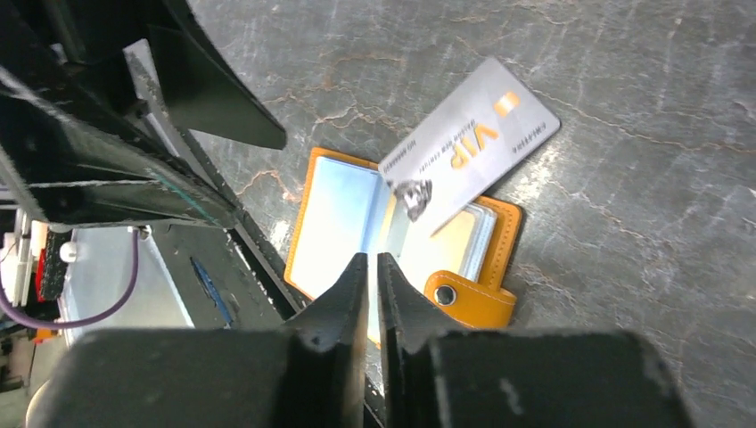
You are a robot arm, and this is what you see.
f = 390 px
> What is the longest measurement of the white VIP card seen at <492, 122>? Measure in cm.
about 8.7 cm
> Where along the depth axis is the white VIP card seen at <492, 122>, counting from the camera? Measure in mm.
about 190 mm
